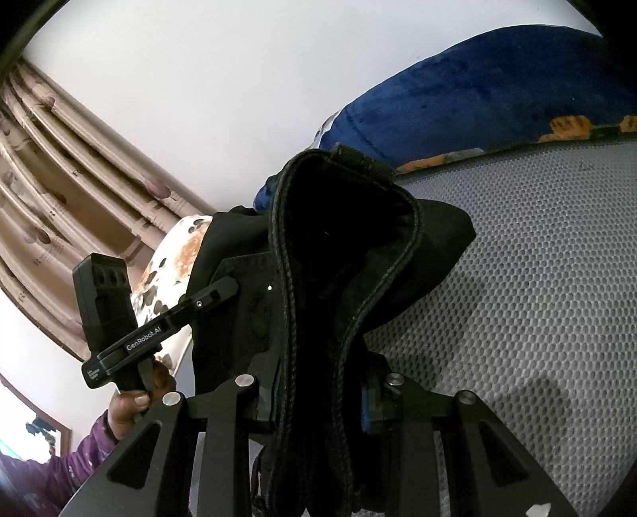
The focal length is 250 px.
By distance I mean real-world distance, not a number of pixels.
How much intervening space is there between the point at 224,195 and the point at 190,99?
1.524ft

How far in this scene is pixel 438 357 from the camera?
14.9 cm

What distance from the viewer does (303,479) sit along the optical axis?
6.7 cm

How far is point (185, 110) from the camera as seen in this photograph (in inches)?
23.74

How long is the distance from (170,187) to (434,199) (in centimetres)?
112.6

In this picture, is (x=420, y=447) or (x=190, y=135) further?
(x=190, y=135)

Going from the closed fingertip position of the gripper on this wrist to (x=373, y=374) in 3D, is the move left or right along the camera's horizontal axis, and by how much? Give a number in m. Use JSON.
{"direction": "right", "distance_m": 0.019}

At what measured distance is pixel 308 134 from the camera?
57.6 cm

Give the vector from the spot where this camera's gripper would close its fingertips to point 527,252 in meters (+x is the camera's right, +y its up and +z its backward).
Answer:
(0.157, 0.050, -0.004)

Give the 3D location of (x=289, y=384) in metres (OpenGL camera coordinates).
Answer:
(-0.009, -0.038, -0.075)

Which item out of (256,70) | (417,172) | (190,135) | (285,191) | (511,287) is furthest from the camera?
(190,135)

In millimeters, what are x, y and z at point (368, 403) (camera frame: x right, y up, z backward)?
(17, -43, -70)

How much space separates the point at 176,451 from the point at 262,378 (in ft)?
0.137

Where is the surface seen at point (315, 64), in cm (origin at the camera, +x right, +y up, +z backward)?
(-0.2, 43.7, -38.6)

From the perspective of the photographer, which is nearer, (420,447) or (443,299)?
(420,447)

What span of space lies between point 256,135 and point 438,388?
74.4 centimetres

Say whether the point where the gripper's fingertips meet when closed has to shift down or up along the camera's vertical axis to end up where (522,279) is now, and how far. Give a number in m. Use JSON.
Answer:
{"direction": "up", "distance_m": 0.030}

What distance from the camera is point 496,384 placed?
0.109 metres

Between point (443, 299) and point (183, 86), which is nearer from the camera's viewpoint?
point (443, 299)

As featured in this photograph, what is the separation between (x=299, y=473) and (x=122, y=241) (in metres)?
1.160

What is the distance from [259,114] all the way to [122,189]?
2.415 feet

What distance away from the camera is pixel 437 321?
0.541ft

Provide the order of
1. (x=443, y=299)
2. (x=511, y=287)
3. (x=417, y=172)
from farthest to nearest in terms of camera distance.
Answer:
1. (x=417, y=172)
2. (x=443, y=299)
3. (x=511, y=287)

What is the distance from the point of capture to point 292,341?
80 millimetres

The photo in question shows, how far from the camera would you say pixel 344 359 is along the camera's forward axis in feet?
0.275

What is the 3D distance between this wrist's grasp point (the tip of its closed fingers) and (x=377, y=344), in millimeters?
84

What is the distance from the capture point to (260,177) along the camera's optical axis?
2.667 ft
